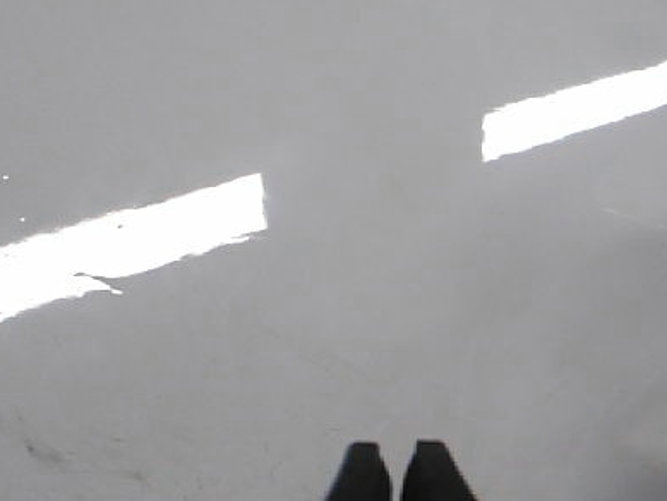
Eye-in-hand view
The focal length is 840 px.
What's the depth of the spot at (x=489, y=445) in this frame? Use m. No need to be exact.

0.35 m

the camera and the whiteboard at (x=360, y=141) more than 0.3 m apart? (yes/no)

yes

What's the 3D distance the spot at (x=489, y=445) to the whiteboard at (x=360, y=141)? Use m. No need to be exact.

0.15 m

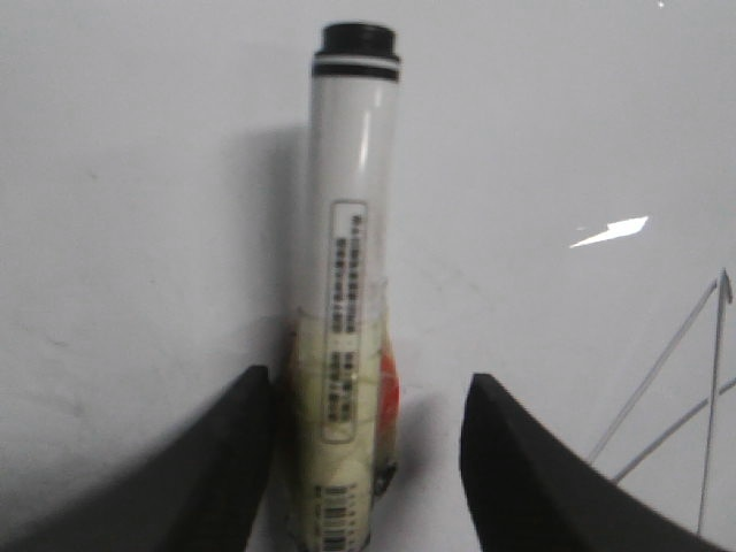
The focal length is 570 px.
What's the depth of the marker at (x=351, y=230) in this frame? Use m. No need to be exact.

0.09 m

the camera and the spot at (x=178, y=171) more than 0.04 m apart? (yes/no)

yes

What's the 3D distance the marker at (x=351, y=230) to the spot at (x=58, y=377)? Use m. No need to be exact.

0.06 m

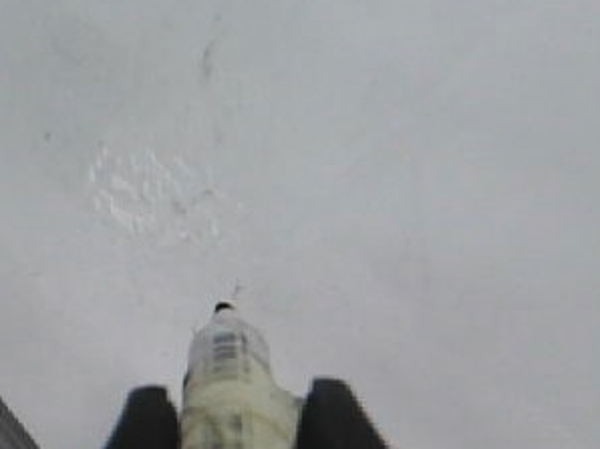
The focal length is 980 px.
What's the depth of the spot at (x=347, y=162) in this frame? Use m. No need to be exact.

0.33 m

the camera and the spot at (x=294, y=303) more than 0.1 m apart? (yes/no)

yes

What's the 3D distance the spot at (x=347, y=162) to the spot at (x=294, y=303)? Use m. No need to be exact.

0.05 m

